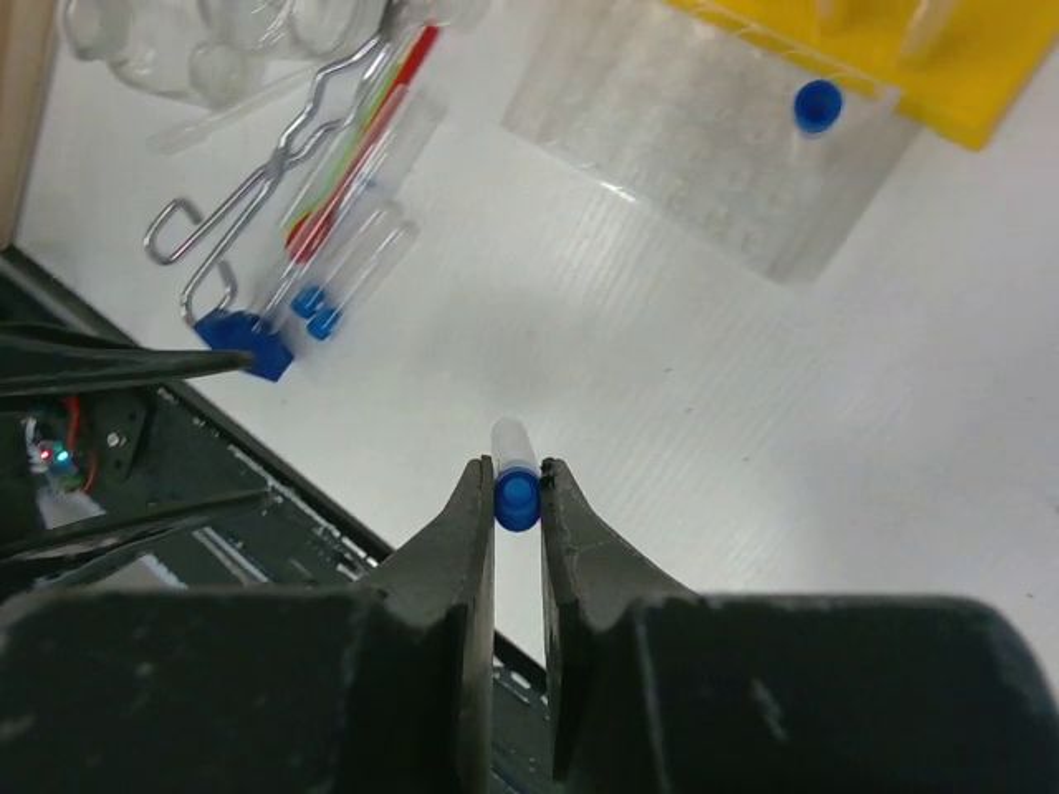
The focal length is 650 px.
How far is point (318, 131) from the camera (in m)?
0.35
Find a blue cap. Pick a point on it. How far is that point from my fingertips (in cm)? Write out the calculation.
Where the fingertips would meet: at (521, 472), depth ≈ 14.9 cm
Blue cap: at (517, 488), depth ≈ 13.1 cm
Forward = object depth - fingertip depth = 13.1 - 14.9 = -1.8 cm
Right of the fingertips ≈ -0.1 cm
Down from the fingertips ≈ 0.1 cm
Straight-line distance = sqrt(forward^2 + right^2 + down^2) = sqrt((-1.8)^2 + (-0.1)^2 + 0.1^2) = 1.8 cm
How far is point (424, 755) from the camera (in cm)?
6.1
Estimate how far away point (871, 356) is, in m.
0.26
